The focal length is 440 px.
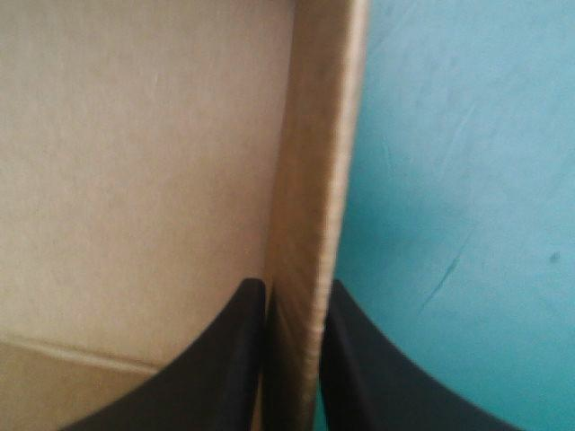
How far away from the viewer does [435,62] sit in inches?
6.58

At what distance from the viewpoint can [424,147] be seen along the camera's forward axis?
172 millimetres

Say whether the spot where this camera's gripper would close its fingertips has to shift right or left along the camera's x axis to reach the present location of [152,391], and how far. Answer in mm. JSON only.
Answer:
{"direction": "left", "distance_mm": 22}

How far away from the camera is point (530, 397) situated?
18.0 cm

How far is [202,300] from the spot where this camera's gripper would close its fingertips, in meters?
0.08

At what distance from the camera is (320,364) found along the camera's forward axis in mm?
108

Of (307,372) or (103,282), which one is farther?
(103,282)

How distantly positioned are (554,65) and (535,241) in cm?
6.5

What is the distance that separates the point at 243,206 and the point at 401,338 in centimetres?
8.4

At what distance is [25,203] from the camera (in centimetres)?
19.3

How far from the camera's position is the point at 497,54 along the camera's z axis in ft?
0.54

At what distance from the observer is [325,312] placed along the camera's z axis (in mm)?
100

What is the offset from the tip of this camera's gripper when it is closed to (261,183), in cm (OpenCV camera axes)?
(-1.1, -3.7, 5.5)

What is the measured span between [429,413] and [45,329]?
0.19 m

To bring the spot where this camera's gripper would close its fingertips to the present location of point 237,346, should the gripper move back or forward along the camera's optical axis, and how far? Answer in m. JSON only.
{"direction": "back", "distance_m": 0.038}

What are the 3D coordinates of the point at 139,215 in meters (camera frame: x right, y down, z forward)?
(-0.062, 0.009, 0.187)

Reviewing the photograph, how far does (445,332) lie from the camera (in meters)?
0.18

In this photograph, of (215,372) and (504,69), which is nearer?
(215,372)

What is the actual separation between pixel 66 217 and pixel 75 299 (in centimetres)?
3.6

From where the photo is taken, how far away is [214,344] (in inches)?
3.34

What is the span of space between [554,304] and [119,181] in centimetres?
18.1

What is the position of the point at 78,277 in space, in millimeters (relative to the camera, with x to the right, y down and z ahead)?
(-90, 36, 194)

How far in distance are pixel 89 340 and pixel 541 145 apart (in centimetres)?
20.3

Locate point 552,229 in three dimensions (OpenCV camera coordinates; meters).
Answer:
(0.101, 0.013, 0.170)

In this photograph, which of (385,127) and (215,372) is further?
(385,127)
